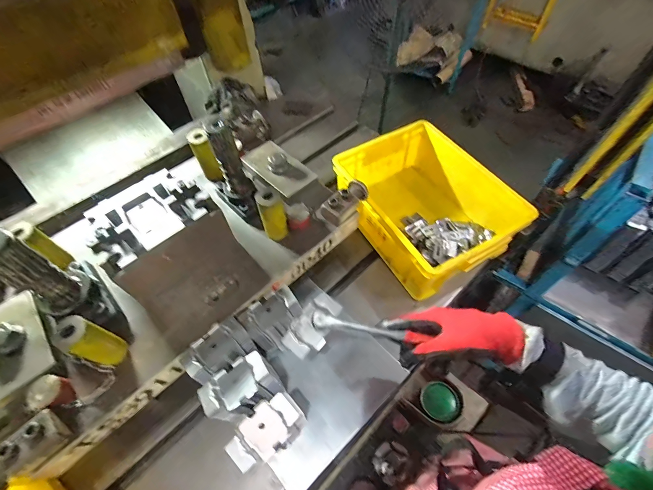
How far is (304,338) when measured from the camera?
44.4 cm

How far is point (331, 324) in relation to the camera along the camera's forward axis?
437 mm

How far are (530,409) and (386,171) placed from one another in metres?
0.587

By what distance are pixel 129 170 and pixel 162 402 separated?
1.851 feet

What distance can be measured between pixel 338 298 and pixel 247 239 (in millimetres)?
214

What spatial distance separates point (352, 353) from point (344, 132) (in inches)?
26.55

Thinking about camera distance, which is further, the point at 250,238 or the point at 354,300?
the point at 354,300

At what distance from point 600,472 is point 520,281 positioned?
2.863 feet

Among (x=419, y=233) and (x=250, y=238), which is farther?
(x=419, y=233)

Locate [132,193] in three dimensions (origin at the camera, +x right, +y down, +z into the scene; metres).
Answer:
(-0.307, -0.082, 0.503)

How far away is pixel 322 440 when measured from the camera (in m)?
0.515

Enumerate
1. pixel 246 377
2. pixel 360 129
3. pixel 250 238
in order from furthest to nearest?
pixel 360 129 > pixel 250 238 > pixel 246 377

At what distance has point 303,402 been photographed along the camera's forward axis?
0.541m

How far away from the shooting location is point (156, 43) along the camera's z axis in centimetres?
27.4

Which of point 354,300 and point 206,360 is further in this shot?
point 354,300

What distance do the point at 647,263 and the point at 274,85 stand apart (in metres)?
1.991

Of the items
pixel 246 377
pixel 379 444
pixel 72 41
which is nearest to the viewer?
pixel 72 41

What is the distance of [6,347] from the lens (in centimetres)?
44.7

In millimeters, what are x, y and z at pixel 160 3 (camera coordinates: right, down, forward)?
(-134, -196, 257)

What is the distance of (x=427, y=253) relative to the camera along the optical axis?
2.127ft

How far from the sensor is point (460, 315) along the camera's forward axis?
15.77 inches

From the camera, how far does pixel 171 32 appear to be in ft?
0.905

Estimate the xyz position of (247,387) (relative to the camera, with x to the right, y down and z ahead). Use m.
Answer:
(-0.105, 0.190, 0.424)
